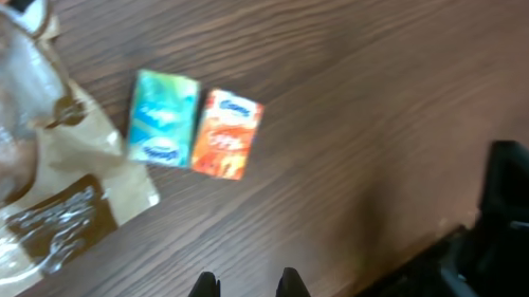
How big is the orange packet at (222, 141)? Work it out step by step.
True size ≈ 7.3 cm
Edges: (212, 176), (237, 96)
Size in the image = √((237 - 212)² + (176 - 96)²) = 84 px
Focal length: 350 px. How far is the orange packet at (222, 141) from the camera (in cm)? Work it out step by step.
Depth = focal length · true size / size in the image = 350 · 7.3 / 84 = 30.4 cm
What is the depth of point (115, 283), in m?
0.33
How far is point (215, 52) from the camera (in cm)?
30.9
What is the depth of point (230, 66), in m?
0.32
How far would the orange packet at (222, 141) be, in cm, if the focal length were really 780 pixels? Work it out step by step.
Depth = focal length · true size / size in the image = 780 · 7.3 / 84 = 67.8 cm
